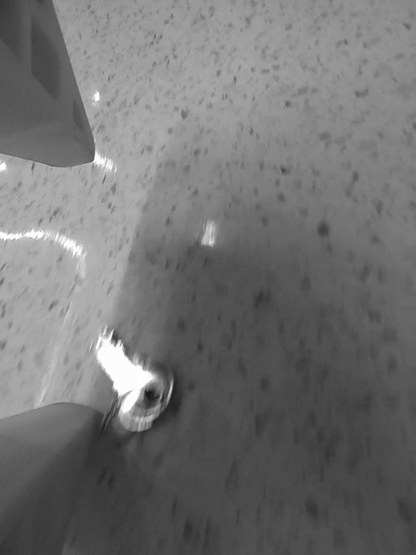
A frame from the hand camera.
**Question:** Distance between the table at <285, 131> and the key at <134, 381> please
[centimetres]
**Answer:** Roughly 8.6 centimetres.

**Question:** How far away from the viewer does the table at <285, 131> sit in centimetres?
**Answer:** Roughly 10.4 centimetres.

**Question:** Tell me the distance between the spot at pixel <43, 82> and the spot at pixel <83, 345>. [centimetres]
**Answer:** Roughly 6.8 centimetres.

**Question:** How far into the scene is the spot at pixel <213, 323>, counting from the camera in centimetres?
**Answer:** Roughly 8.9 centimetres.

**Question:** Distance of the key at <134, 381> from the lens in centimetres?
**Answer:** Roughly 9.0 centimetres.

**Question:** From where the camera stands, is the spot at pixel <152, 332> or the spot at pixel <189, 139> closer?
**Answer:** The spot at pixel <152, 332>.

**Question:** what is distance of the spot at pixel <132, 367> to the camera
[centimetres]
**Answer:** Roughly 9.2 centimetres.

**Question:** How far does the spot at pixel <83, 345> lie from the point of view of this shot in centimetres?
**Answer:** Roughly 10.1 centimetres.

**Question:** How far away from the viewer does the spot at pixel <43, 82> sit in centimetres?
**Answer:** Roughly 7.2 centimetres.

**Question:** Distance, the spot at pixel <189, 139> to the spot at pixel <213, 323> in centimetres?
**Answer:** Roughly 6.6 centimetres.

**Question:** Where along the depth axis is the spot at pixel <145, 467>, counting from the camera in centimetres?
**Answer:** Roughly 8.1 centimetres.

